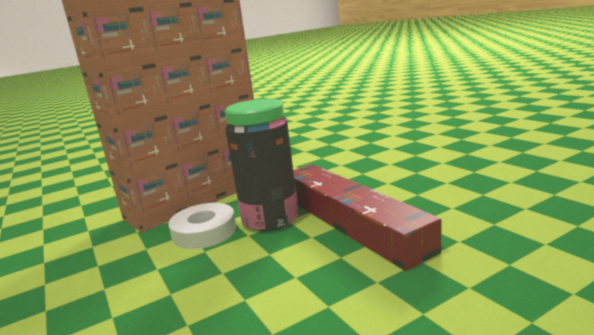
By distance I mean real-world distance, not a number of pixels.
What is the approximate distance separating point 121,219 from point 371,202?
316 millimetres

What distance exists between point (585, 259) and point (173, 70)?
1.430ft

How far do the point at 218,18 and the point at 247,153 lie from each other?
0.620 feet

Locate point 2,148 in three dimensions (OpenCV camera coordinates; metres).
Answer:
(-0.714, -0.046, 0.996)

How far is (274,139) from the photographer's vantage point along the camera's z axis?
1.380ft

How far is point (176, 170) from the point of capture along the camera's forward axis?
501mm

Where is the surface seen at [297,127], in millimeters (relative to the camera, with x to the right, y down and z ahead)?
(1, -81, 860)

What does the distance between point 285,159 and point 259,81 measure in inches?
45.77

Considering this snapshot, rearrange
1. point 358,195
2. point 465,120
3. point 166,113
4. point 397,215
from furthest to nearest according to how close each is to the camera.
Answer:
point 465,120
point 166,113
point 358,195
point 397,215

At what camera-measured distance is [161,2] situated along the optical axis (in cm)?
45.2

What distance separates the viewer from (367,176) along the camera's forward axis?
0.573m

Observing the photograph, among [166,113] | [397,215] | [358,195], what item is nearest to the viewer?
[397,215]

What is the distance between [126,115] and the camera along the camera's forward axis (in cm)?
44.9

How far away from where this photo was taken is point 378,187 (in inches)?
21.05

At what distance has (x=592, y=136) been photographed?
620mm

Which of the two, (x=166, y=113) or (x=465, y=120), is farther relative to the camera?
(x=465, y=120)

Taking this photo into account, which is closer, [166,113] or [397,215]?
[397,215]

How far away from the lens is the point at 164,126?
48.0cm

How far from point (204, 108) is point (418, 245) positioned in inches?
11.65

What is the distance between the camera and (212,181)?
0.538m

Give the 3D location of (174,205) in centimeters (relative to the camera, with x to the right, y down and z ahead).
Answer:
(-14.9, 4.6, 50.7)

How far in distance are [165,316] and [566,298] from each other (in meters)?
0.304
